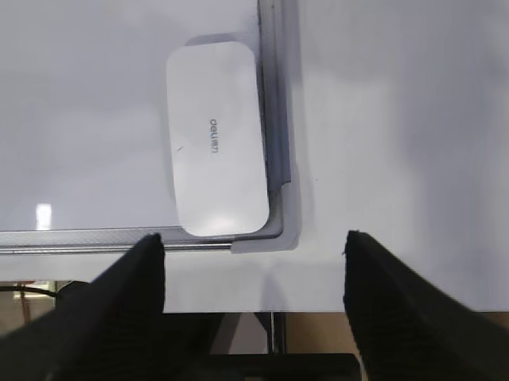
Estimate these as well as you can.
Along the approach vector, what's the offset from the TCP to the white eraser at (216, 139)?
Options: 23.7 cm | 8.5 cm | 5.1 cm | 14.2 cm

14.2 cm

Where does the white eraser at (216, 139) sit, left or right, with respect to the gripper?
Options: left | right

left

